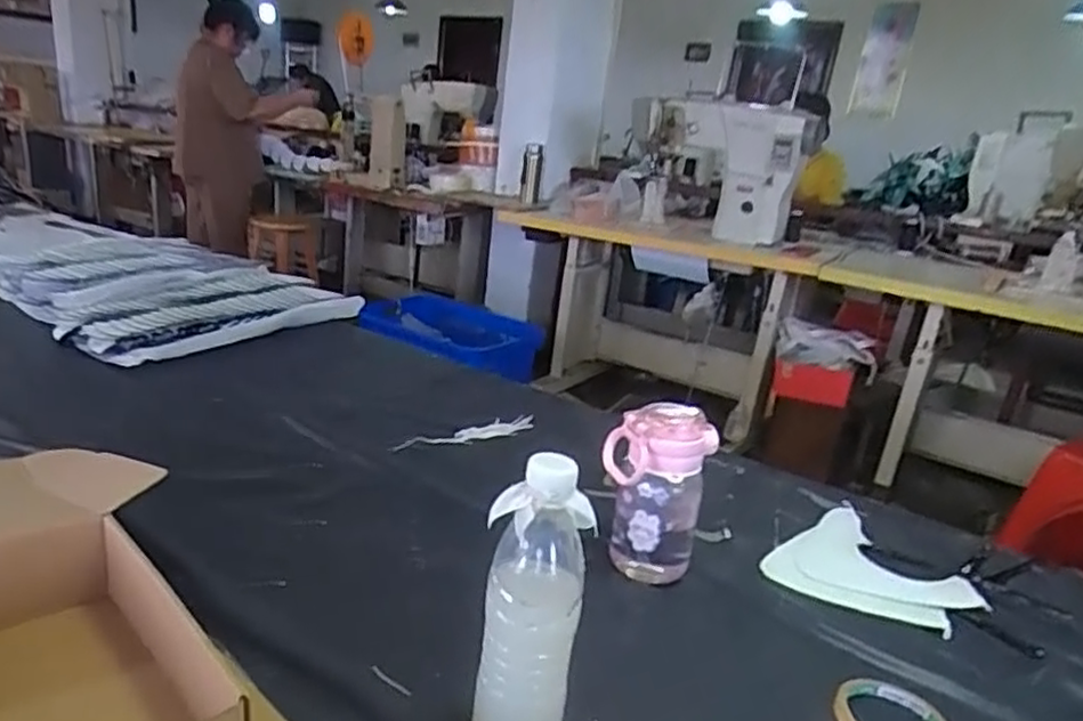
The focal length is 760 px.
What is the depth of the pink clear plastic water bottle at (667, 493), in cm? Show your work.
Edge pixels: (675, 403), (630, 579)
Actual span ≈ 18.2 cm
Span in the image = √((675 - 630)² + (579 - 403)²) = 182 px
Distance = focal length · actual span / span in the image = 760 · 18.2 / 182 = 76.0 cm
